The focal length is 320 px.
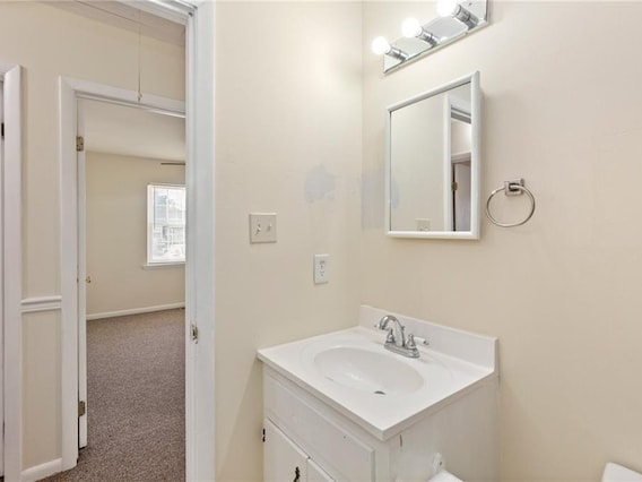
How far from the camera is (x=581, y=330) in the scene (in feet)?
3.12

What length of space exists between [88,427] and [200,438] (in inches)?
58.6

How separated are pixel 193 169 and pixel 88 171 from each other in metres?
4.20

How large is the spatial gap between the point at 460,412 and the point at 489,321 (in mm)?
318

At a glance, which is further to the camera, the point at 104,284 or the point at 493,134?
the point at 104,284

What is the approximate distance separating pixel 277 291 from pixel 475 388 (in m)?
0.75

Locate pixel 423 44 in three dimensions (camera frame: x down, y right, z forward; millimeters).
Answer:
(-764, 395, 1284)

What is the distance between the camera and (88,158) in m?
4.32

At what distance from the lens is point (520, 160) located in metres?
1.06

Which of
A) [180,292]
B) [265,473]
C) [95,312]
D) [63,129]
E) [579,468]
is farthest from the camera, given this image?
[180,292]

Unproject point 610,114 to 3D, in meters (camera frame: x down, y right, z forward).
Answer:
(-0.33, 0.76, 0.89)

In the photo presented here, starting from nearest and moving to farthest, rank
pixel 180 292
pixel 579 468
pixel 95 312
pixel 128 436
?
pixel 579 468, pixel 128 436, pixel 95 312, pixel 180 292

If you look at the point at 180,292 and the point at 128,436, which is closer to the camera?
the point at 128,436

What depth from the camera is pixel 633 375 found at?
866mm

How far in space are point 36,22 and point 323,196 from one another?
5.60 ft

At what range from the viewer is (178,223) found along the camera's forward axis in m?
5.21

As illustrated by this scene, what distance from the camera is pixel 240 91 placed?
1.19 meters

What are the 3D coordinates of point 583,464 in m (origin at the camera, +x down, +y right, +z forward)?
(0.63, 0.73, 0.95)

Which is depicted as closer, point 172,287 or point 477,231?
point 477,231

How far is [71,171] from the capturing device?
1681 millimetres

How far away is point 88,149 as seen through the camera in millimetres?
4224

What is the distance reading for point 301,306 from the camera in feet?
4.45

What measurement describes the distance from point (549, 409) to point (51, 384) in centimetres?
222
